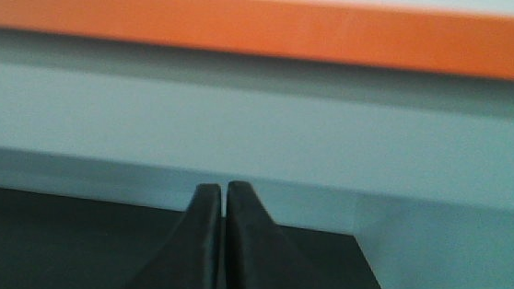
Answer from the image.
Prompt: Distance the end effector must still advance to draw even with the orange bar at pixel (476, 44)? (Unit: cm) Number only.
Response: 9.1

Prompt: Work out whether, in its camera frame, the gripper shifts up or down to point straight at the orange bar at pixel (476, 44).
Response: up

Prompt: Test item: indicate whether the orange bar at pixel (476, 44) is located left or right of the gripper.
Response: right

